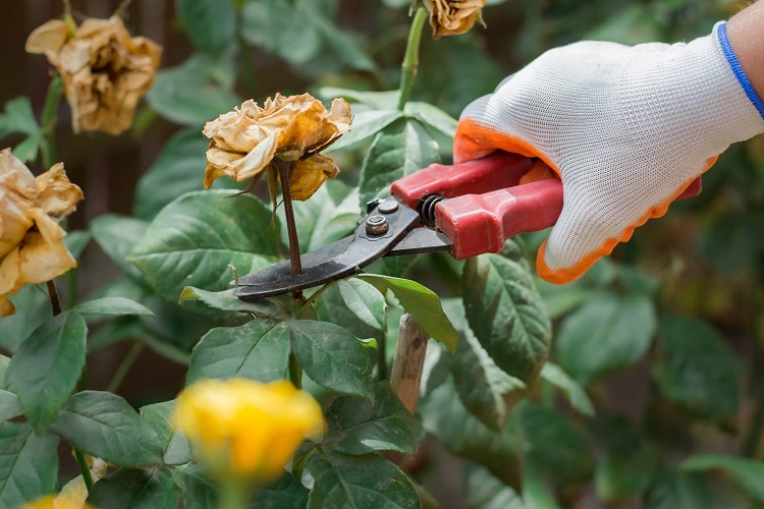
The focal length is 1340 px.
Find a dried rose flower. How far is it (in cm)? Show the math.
Pixel: (277, 140)
Edge pixels: (207, 152), (349, 127)
Size in pixels = √((349 - 207)² + (152 - 127)²) = 144 px
Real size ≈ 5.8 cm
Depth = focal length × real size / size in pixels = 1340 × 5.8 / 144 = 54.0 cm
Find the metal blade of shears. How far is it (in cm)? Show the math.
Pixel: (331, 258)
Edge pixels: (241, 298), (417, 219)
Size in pixels = √((417 - 241)² + (298 - 219)²) = 193 px
Real size ≈ 8.3 cm
Depth = focal length × real size / size in pixels = 1340 × 8.3 / 193 = 57.6 cm
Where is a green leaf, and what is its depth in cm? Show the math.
Pixel: (205, 242)
Edge pixels: (135, 264), (270, 222)
Size in pixels = √((270 - 135)² + (264 - 222)²) = 141 px
Real size ≈ 6.7 cm
Depth = focal length × real size / size in pixels = 1340 × 6.7 / 141 = 63.7 cm
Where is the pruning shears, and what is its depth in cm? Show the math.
Pixel: (428, 222)
Edge pixels: (232, 283), (697, 181)
Size in pixels = √((697 - 232)² + (283 - 181)²) = 476 px
Real size ≈ 21.1 cm
Depth = focal length × real size / size in pixels = 1340 × 21.1 / 476 = 59.4 cm
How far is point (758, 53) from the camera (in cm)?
61.5
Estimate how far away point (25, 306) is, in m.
0.733
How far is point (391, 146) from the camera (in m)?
0.658
